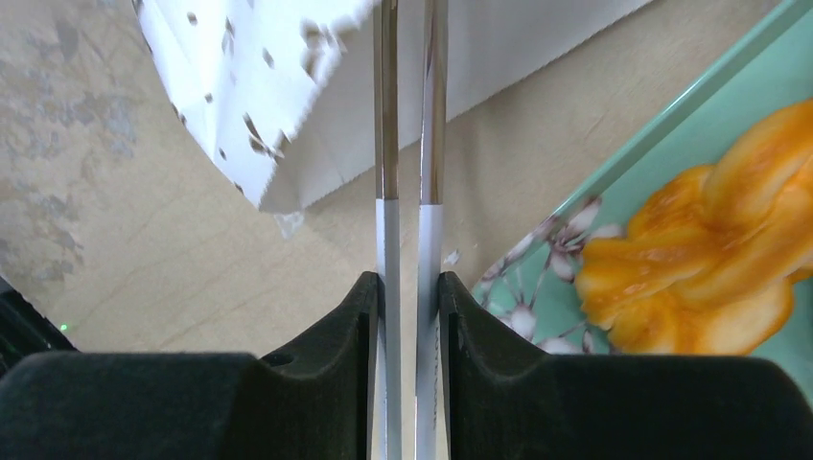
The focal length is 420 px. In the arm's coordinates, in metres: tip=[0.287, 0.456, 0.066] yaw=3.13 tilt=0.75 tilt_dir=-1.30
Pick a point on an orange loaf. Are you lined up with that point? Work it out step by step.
Orange loaf: at (685, 283)
Going straight down, the gripper lands at: (436, 251)
Gap right in the picture: about 0.097 m
Gap up in the picture: about -0.001 m
Picture right, in the arm's axes = (cos(yaw), sin(yaw)) = (cos(3.13), sin(3.13)) = (-1.000, 0.012)
Picture up, in the arm's axes = (-sin(yaw), cos(yaw)) = (-0.012, -1.000)
Move = gap right * picture right + gap up * picture up = 0.097 * (-1.000, 0.012) + (-0.001) * (-0.012, -1.000) = (-0.097, 0.002) m
Goal = tip + move = (0.287, 0.456) + (-0.097, 0.002) = (0.190, 0.458) m
Length of the move = sqrt((-0.097)^2 + 0.002^2) = 0.097 m
Lined up (within 0.02 m)? 0.097 >= 0.02, so no
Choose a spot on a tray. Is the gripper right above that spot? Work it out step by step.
Tray: at (757, 80)
Going straight down, the gripper lands at: (436, 251)
Gap right in the picture: about 0.120 m
Gap up in the picture: about 0.071 m
Picture right, in the arm's axes = (cos(yaw), sin(yaw)) = (cos(3.13), sin(3.13)) = (-1.000, 0.012)
Picture up, in the arm's axes = (-sin(yaw), cos(yaw)) = (-0.012, -1.000)
Move = gap right * picture right + gap up * picture up = 0.120 * (-1.000, 0.012) + 0.071 * (-0.012, -1.000) = (-0.121, -0.070) m
Goal = tip + move = (0.287, 0.456) + (-0.121, -0.070) = (0.166, 0.386) m
Length of the move = sqrt((-0.121)^2 + (-0.070)^2) = 0.140 m
Lined up (within 0.02 m)? 0.140 >= 0.02, so no
